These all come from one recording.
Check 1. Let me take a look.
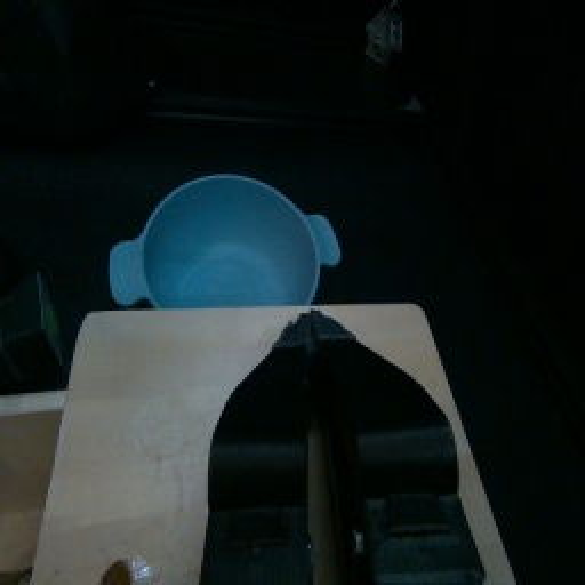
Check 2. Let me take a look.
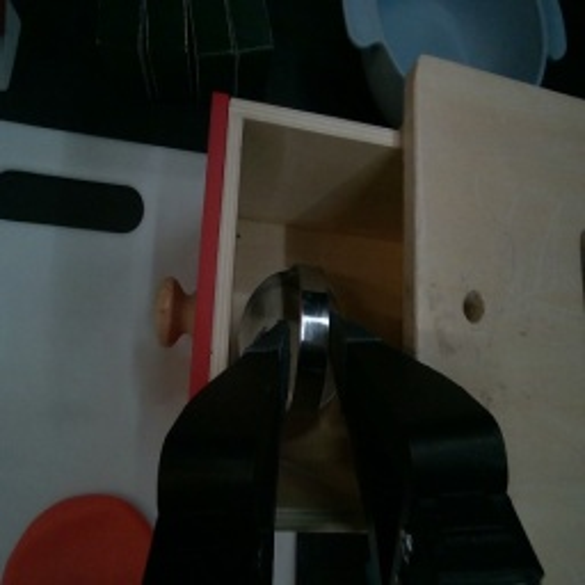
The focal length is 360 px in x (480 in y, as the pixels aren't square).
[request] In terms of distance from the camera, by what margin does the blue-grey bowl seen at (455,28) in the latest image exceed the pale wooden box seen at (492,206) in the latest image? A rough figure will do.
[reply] 13 centimeters
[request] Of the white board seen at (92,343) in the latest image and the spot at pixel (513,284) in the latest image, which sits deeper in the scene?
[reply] The white board seen at (92,343) in the latest image
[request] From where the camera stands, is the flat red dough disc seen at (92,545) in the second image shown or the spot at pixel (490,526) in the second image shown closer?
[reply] The spot at pixel (490,526) in the second image shown
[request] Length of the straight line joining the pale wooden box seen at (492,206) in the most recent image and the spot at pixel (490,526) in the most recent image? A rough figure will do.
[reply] 8 centimeters
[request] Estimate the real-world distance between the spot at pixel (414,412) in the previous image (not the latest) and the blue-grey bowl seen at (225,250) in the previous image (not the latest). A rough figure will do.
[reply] 22 centimeters
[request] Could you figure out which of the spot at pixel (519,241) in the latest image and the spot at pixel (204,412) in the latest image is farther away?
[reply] The spot at pixel (519,241) in the latest image
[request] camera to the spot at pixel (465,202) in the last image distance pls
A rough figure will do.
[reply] 12 centimeters
